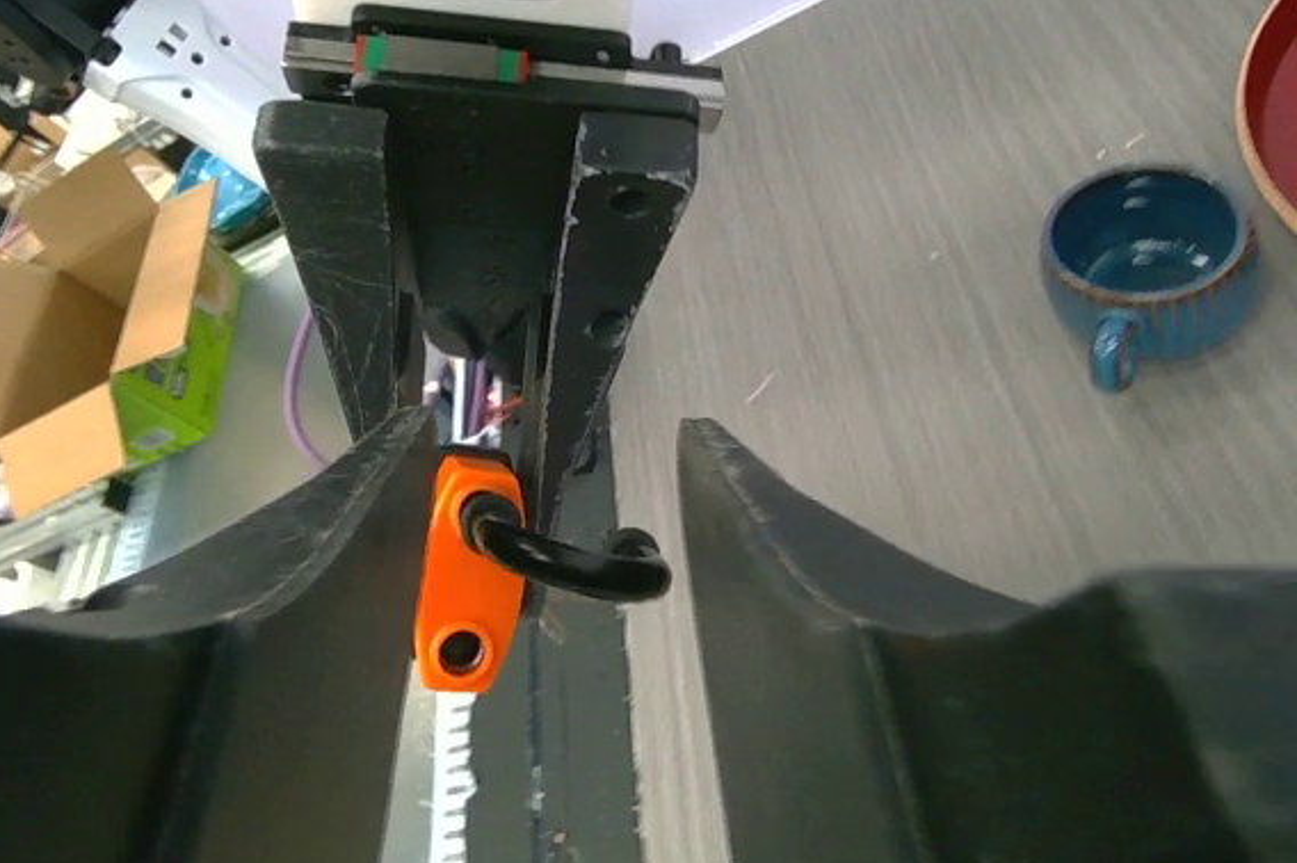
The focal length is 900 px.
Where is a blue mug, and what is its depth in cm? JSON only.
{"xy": [1152, 259], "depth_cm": 43.2}
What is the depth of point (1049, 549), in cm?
40.0
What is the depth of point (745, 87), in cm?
67.5
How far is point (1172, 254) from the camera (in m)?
0.425
